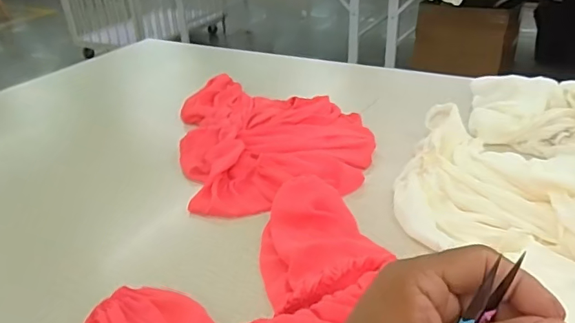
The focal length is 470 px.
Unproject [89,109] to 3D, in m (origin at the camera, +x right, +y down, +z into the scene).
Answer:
(-0.724, -0.190, 1.719)

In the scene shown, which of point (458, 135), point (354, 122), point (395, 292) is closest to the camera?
point (395, 292)

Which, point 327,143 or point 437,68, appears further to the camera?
point 437,68

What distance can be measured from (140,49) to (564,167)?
1629 millimetres

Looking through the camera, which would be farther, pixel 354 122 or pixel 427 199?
pixel 354 122

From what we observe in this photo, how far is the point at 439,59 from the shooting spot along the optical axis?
104.25 inches

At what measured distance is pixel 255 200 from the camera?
2.413 ft

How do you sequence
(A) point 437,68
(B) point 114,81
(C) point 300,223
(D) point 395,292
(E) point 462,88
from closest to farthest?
(D) point 395,292, (C) point 300,223, (E) point 462,88, (B) point 114,81, (A) point 437,68

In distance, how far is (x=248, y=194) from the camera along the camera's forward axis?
0.747 metres

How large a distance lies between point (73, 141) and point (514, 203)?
148.1 centimetres

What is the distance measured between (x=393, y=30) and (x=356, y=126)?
1.826 m

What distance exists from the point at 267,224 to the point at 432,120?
369mm

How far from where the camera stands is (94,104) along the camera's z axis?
1.695 meters

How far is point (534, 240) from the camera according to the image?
58.7 centimetres

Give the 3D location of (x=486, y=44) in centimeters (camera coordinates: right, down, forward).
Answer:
(105.7, -61.8, 249.4)

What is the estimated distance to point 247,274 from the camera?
0.611m

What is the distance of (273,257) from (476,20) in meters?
2.198

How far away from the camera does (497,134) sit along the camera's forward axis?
0.849 m

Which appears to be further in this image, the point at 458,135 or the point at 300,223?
the point at 458,135

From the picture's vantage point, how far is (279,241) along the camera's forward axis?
0.635 meters

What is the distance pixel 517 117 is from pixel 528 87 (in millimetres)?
115

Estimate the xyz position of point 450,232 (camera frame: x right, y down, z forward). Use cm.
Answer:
(22.3, 9.7, 64.4)

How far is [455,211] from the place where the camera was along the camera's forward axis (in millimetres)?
663
